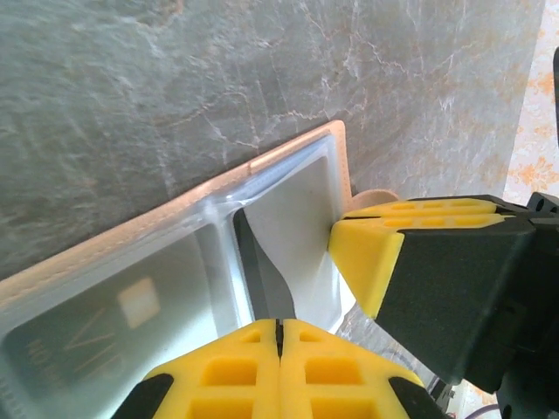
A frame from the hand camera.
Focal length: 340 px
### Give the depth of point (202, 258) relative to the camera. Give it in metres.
Maybe 0.106 metres.

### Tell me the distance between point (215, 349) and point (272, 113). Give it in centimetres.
Straight line: 7.9 centimetres.

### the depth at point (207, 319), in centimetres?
Point (207, 319) sits about 11.1 centimetres away.

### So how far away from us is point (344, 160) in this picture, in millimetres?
Approximately 156 millimetres.

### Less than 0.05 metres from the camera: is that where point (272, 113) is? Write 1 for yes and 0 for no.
0

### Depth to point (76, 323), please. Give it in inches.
Estimated at 3.2 inches.

